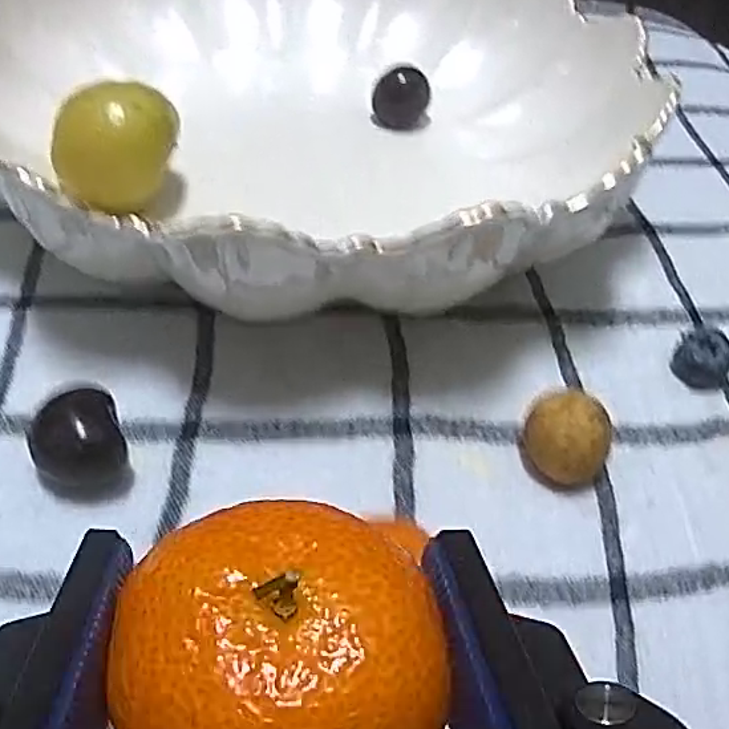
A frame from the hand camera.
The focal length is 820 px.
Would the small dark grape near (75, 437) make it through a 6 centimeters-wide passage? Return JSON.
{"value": true}
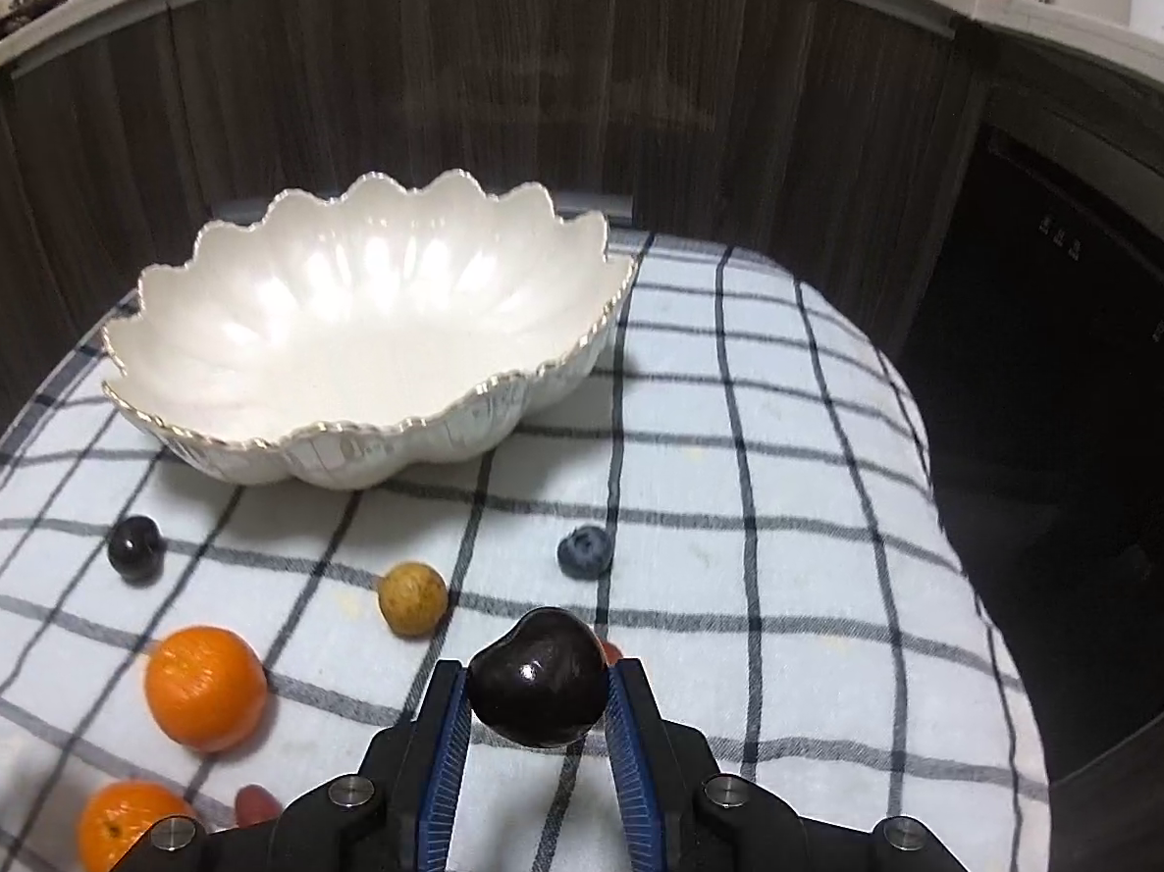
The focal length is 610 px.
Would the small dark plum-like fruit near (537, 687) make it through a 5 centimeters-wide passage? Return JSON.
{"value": true}
